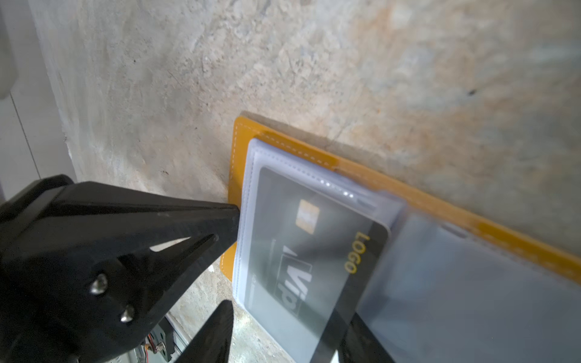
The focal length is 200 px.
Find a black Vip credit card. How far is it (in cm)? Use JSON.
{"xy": [317, 245], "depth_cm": 8.5}
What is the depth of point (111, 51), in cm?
18.2
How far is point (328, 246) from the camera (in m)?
0.082
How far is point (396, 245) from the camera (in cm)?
7.5
